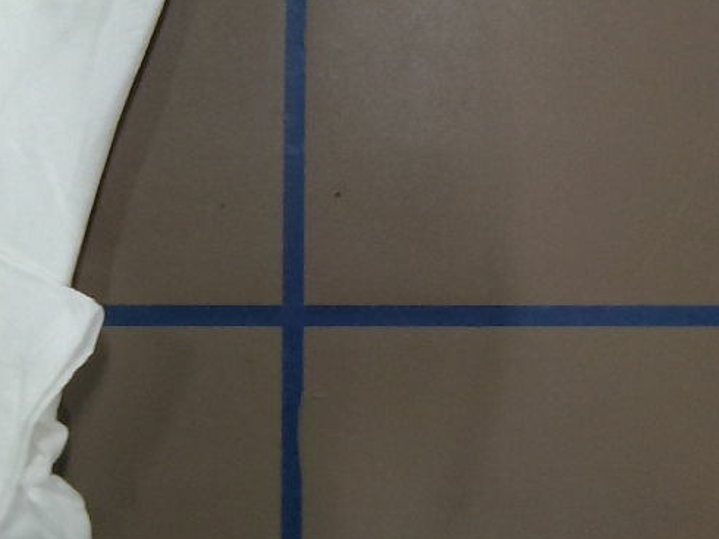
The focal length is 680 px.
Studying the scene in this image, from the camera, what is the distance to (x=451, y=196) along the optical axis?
320 mm

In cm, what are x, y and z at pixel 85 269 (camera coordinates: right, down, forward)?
(-12.8, 0.0, 31.4)

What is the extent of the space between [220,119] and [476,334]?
156mm

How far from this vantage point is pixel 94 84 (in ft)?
1.047

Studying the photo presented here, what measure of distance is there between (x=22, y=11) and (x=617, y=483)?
35.5 cm

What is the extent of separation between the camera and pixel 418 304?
31.5 cm

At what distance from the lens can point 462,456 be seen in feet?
1.011

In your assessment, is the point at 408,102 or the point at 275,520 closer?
the point at 275,520

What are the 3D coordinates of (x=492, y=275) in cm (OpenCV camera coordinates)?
(6.2, 0.3, 31.7)

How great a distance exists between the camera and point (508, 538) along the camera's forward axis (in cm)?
30.5

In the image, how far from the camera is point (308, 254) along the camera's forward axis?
1.037 feet

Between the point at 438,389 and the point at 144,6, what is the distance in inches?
8.93

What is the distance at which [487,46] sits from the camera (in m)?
0.328

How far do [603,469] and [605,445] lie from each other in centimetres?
1.1

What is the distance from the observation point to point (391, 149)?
0.322 metres

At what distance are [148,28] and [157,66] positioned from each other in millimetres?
18

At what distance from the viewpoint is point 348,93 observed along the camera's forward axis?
324 mm

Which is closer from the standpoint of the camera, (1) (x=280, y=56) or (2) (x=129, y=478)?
(2) (x=129, y=478)

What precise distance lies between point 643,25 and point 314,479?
0.863 ft

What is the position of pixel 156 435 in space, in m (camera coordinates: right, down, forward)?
(-0.093, 0.076, 0.307)
